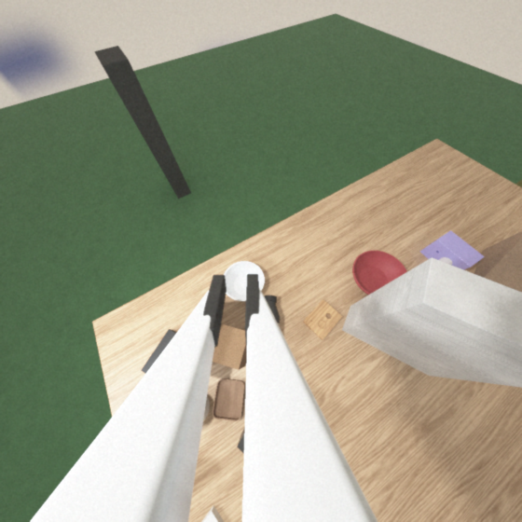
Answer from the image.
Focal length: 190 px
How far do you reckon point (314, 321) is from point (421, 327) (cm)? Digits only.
21.0
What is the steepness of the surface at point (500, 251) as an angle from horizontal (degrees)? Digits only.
90
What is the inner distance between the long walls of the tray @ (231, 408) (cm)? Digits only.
5.1
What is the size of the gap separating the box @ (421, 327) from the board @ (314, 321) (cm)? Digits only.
1.0
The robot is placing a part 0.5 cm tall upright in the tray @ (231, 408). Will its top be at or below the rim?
yep
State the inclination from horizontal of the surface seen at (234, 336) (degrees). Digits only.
0
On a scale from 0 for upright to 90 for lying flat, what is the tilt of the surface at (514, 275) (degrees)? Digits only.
54
